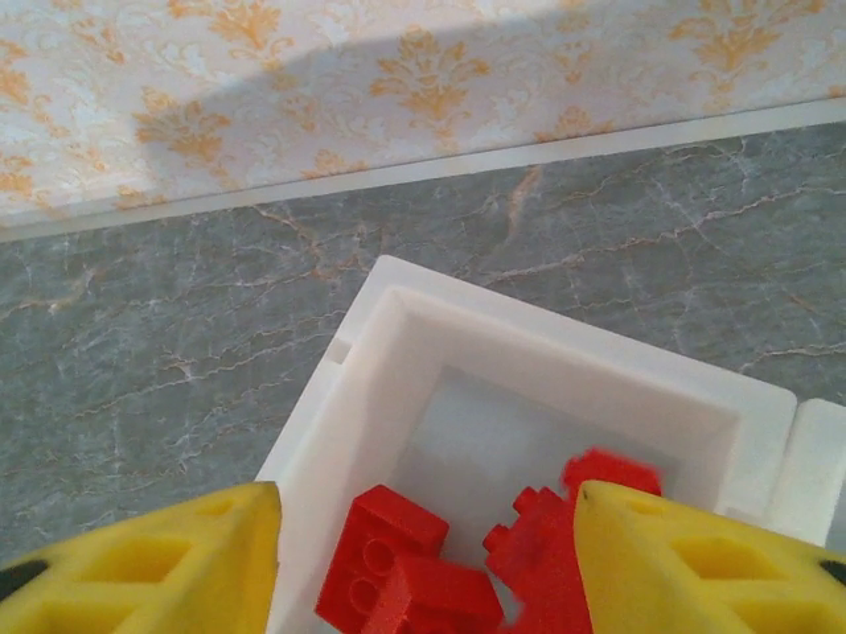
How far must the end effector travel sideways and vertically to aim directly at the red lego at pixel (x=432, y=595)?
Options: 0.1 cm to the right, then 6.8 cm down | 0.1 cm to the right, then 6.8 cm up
0.1 cm to the right, then 6.8 cm down
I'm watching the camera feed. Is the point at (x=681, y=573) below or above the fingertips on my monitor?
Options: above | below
below
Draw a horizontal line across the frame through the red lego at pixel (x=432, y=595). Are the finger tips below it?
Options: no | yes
no
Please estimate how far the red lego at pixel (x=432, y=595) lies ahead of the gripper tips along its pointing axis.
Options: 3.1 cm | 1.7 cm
3.1 cm
